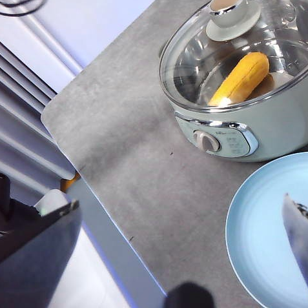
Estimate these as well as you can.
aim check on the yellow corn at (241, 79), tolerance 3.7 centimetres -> no
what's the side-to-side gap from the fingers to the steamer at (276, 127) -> right by 11.0 centimetres
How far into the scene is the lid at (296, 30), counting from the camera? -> 43.5 centimetres
